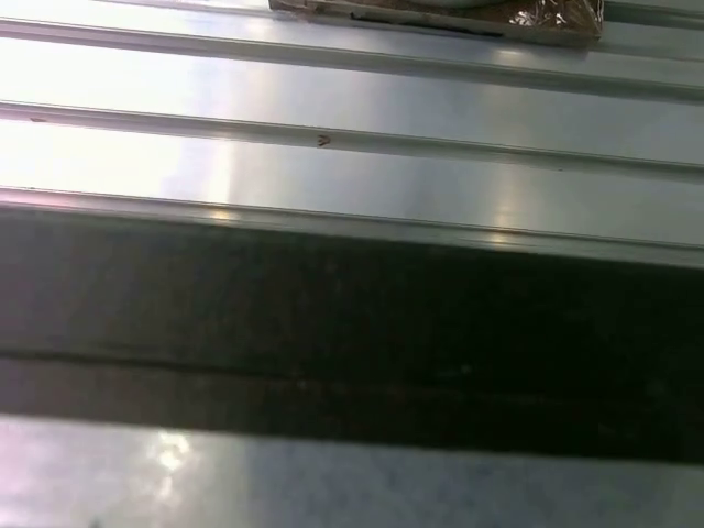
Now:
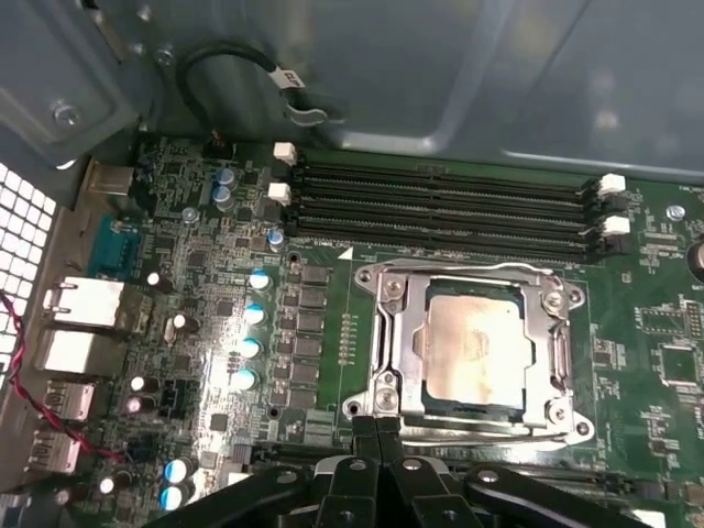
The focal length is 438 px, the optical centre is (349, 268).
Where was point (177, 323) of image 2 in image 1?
out of view
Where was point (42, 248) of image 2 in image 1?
out of view
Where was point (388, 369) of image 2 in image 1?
out of view
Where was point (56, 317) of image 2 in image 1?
out of view
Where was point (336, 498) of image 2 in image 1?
on the gripper
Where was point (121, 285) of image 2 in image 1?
out of view
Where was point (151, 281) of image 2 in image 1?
out of view
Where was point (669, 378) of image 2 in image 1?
out of view
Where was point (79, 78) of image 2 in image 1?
out of view
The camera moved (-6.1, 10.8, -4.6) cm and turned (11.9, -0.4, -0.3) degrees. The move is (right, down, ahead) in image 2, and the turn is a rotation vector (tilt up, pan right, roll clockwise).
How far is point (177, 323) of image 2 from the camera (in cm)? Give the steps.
Match in image 1: out of view, so can't triangulate
Depth by eye ~ 17.4 cm
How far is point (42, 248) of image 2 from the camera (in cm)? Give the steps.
Match in image 1: out of view, so can't triangulate
Depth by eye ~ 15.4 cm
